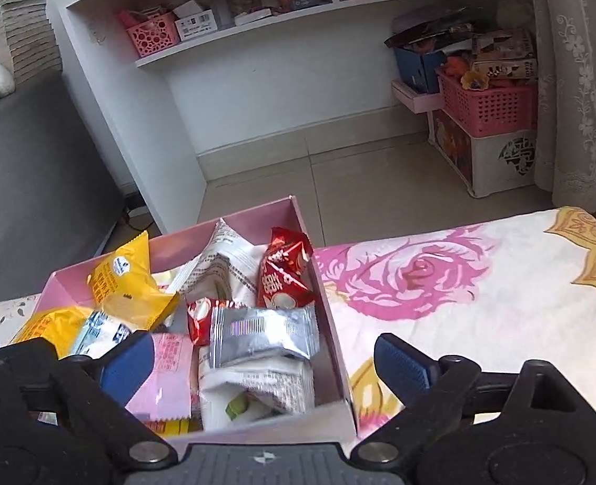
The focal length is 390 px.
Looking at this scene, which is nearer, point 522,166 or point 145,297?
point 145,297

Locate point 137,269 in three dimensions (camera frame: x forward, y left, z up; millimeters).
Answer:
(278, 121, -20)

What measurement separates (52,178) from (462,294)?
0.877 metres

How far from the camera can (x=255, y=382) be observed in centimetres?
19.8

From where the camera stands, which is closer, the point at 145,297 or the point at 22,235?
the point at 145,297

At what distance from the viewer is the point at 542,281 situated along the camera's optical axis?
0.248 metres

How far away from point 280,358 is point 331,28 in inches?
38.16

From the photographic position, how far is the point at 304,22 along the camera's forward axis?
3.019ft

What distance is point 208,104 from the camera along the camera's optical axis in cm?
104.6

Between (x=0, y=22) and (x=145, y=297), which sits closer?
(x=145, y=297)

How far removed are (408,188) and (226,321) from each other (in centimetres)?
80.3

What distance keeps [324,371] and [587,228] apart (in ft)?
0.854

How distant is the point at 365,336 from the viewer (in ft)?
0.837

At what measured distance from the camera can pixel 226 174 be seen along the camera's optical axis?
1.181m

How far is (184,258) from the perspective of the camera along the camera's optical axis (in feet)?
1.117

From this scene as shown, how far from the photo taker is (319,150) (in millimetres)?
1157

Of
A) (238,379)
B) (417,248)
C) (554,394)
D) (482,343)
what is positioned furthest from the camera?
(417,248)

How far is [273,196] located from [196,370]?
2.793ft

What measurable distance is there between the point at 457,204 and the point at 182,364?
30.98 inches

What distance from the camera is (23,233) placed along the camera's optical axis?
65.7 centimetres

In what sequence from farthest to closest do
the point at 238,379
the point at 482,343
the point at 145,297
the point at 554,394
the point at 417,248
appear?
1. the point at 417,248
2. the point at 145,297
3. the point at 482,343
4. the point at 238,379
5. the point at 554,394

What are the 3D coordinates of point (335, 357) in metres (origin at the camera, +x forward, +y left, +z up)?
(0.196, -0.020, -0.059)

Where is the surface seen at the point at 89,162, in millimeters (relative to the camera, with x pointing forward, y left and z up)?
(944, 564, 221)
